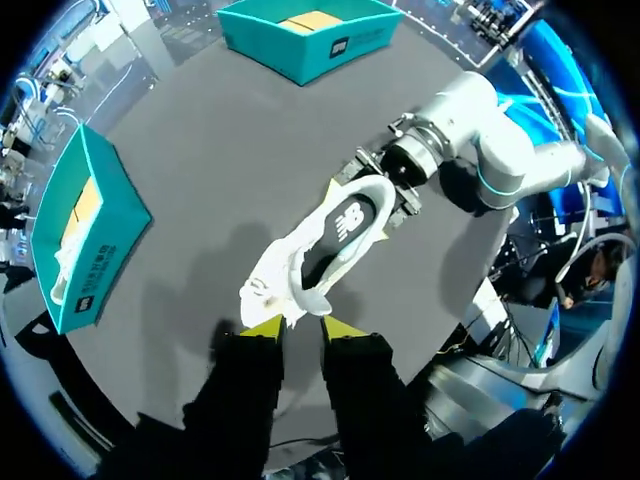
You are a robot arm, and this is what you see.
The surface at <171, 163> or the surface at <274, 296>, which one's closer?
the surface at <274, 296>

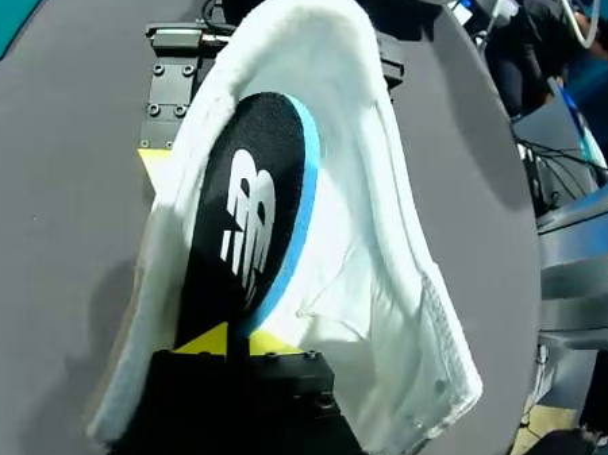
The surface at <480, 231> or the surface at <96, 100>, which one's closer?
the surface at <96, 100>

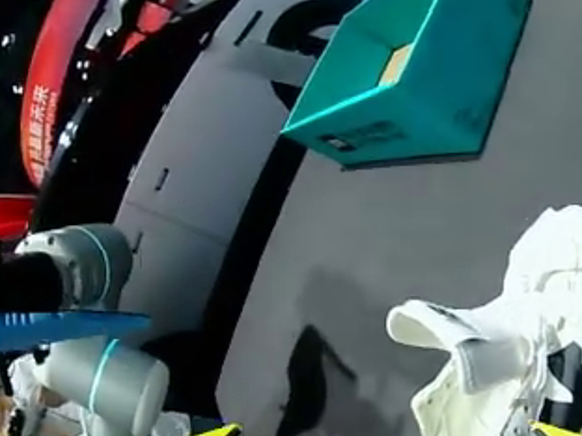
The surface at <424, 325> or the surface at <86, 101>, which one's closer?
the surface at <424, 325>

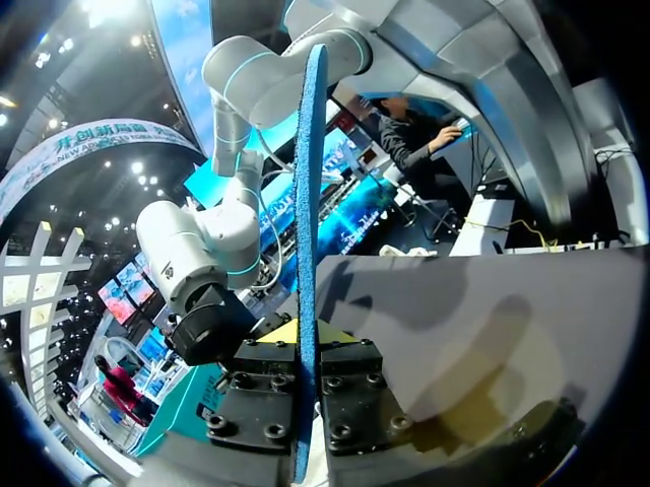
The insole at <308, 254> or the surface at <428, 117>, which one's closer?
the insole at <308, 254>

